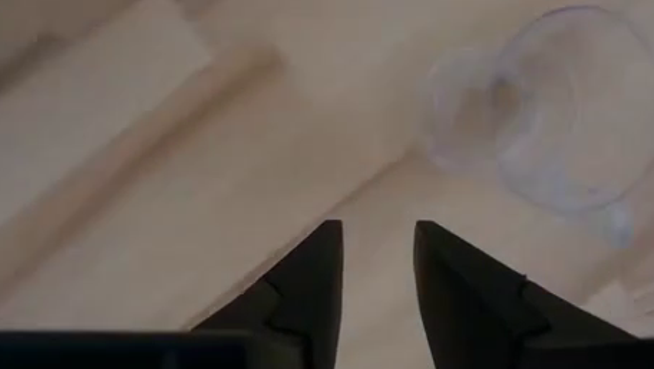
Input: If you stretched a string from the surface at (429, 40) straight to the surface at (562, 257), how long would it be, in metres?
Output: 0.145 m
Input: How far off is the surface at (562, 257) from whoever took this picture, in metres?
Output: 0.262 m
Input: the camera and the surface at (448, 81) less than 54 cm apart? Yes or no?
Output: Yes
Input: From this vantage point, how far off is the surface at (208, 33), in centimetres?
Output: 21.7 cm
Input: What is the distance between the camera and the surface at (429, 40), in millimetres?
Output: 231 mm
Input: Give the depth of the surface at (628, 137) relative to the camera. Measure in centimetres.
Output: 25.5 cm
